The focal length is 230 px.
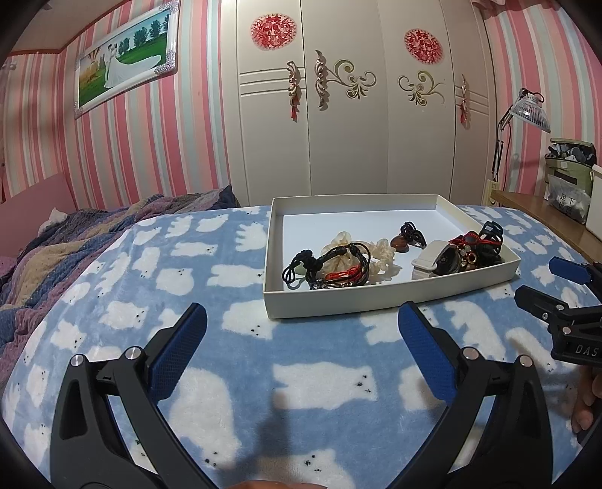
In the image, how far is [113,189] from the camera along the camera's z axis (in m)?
1.65

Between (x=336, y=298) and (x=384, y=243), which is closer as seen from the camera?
(x=336, y=298)

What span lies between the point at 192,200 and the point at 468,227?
1396 millimetres

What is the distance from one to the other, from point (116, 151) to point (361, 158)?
2056 millimetres

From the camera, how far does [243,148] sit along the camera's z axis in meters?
1.04

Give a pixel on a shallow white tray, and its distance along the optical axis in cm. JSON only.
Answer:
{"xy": [388, 299], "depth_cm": 20.1}

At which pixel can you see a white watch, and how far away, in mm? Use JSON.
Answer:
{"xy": [427, 260], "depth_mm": 209}

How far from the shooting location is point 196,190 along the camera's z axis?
5.632 ft

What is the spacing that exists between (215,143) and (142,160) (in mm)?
709

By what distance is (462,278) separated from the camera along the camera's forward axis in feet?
0.65

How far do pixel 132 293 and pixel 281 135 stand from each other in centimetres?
96.8

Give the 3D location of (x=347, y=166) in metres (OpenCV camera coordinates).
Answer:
(0.229, -0.358, 1.084)

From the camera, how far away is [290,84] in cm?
89.1

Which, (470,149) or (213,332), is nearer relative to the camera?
(213,332)

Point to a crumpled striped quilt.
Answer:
(57, 245)

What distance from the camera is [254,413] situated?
0.12 meters

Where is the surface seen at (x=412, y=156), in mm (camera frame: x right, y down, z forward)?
(580, -432, 1048)

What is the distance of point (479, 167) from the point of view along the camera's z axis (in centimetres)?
104.0

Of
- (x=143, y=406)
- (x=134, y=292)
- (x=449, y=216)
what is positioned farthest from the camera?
(x=449, y=216)

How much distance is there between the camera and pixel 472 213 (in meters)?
0.41

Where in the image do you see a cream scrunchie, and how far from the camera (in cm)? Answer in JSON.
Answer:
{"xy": [380, 256], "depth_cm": 25.1}

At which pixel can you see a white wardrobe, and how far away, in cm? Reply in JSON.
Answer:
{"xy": [346, 113], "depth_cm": 96.0}
